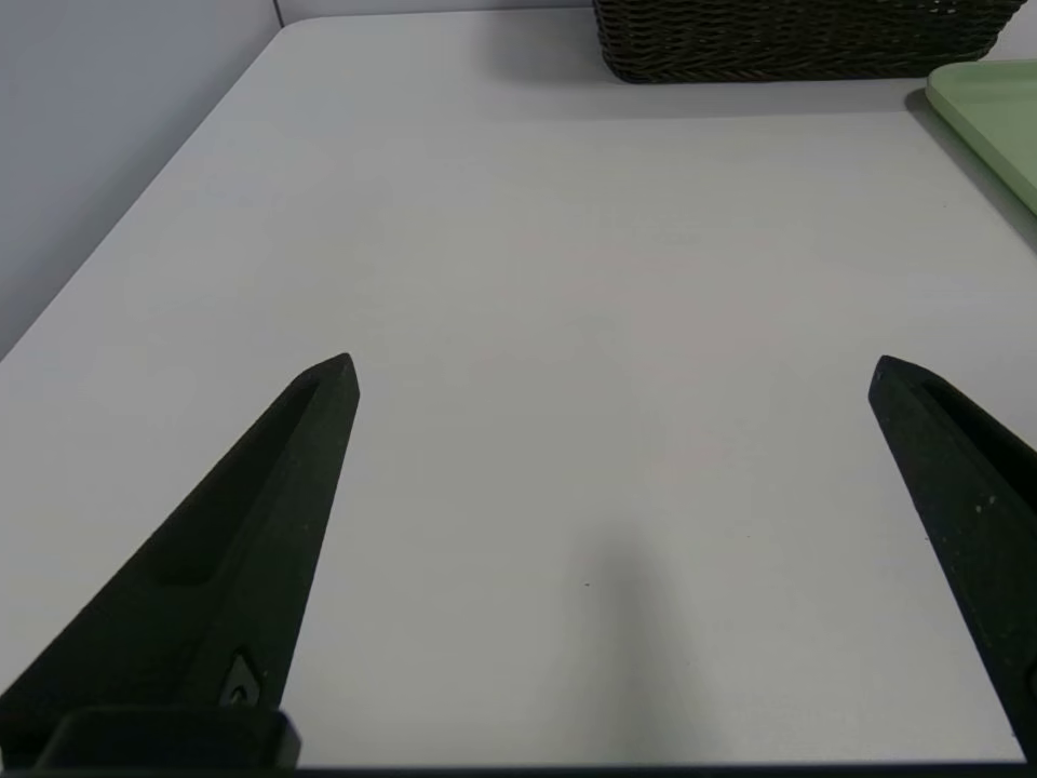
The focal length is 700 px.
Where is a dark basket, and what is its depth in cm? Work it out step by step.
Location: (670, 39)
Opposite edges: (601, 41), (994, 41)
Size in pixels = 994 - 601 = 393 px
Actual size ≈ 23.7 cm
Depth = focal length × actual size / size in pixels = 700 × 23.7 / 393 = 42.2 cm
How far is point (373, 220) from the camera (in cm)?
33.7
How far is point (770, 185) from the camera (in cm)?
34.5
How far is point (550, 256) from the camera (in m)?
0.309
